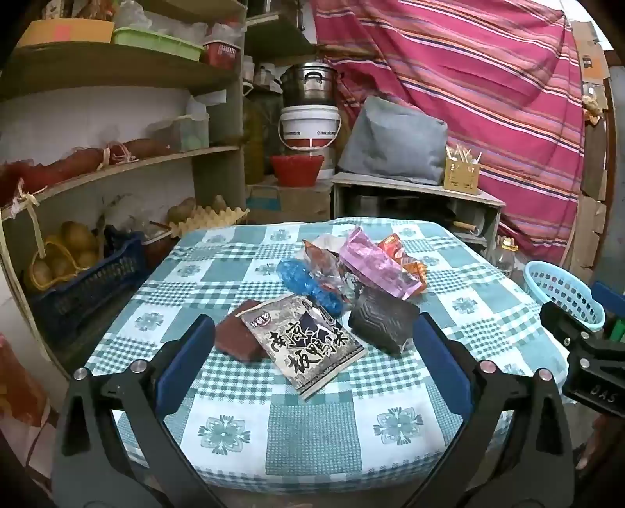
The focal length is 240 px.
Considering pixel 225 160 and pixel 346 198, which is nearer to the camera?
pixel 225 160

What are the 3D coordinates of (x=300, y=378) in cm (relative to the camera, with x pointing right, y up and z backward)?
(-1.1, -12.1, -20.2)

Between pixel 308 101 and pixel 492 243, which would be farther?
pixel 308 101

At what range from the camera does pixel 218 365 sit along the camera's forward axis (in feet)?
0.758

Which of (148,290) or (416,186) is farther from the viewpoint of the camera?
(416,186)

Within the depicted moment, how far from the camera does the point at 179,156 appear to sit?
1.808ft

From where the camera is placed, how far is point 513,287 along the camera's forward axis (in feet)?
1.090

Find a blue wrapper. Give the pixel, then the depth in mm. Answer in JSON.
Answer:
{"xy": [305, 285], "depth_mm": 329}

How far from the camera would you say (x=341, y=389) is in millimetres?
210

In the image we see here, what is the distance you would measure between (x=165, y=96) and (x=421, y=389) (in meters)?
1.077

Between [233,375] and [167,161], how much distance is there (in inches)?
34.72

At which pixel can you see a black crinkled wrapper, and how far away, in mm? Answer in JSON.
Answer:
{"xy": [383, 324], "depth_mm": 245}

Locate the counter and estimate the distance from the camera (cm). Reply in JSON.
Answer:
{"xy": [320, 438], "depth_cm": 16.0}

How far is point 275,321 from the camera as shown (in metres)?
0.254

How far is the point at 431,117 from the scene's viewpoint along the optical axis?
0.823 meters

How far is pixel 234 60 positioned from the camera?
0.660 metres

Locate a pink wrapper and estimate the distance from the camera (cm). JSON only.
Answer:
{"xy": [375, 266], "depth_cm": 28.8}

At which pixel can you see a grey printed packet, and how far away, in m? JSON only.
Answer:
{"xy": [309, 348], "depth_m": 0.233}

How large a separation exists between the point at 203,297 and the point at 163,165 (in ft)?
2.295

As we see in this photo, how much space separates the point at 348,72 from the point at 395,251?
1.170m

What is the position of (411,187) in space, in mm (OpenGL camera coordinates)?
(381, 237, -860)

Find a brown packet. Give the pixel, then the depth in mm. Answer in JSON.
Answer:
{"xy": [234, 340], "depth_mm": 237}

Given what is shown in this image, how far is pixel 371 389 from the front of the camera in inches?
8.19
